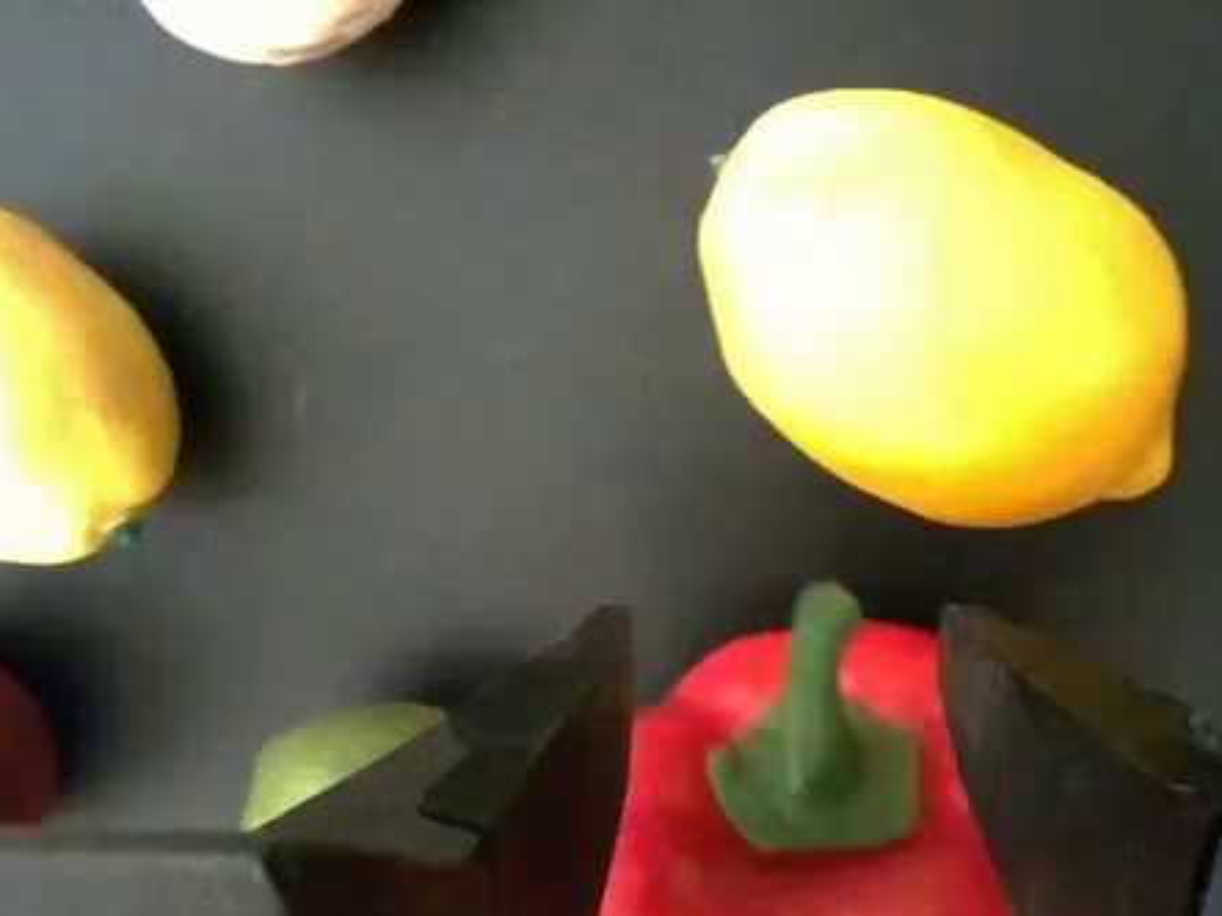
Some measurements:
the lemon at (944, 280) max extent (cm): 6
